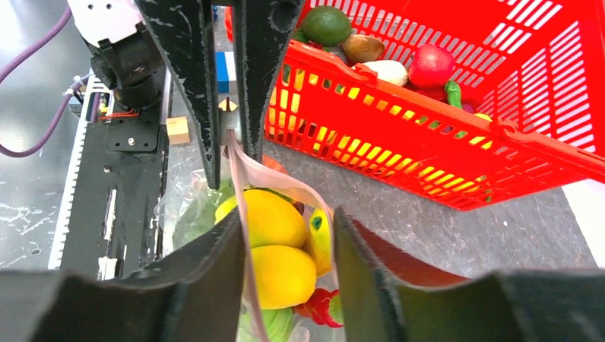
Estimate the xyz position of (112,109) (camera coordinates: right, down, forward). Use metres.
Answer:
(-0.293, -0.096, 0.498)

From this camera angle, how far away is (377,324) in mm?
73

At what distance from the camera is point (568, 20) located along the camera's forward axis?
489mm

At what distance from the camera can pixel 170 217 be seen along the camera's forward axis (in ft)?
1.498

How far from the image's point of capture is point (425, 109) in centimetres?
32.7

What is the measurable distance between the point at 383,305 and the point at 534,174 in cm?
40.9

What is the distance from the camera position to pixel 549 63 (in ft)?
1.633

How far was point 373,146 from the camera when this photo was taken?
1.452 feet

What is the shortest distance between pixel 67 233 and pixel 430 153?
1.577ft

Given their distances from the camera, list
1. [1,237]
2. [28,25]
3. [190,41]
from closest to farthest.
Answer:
1. [190,41]
2. [1,237]
3. [28,25]

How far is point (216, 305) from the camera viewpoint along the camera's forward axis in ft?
0.283

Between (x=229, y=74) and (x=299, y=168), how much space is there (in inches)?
7.63

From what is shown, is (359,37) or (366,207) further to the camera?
(359,37)

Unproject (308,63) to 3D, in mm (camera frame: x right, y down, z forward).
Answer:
(5, -103, 317)

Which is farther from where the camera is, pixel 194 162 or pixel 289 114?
pixel 194 162

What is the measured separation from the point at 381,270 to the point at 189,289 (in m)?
0.042

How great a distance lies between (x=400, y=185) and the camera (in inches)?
20.99

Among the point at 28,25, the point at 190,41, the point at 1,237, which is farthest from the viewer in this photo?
the point at 28,25

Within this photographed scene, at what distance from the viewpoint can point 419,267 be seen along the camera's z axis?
0.266 feet

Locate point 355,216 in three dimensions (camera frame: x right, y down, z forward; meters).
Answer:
(0.082, 0.070, 0.513)

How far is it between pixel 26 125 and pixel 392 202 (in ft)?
1.864

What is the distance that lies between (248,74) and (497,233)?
22.72 inches
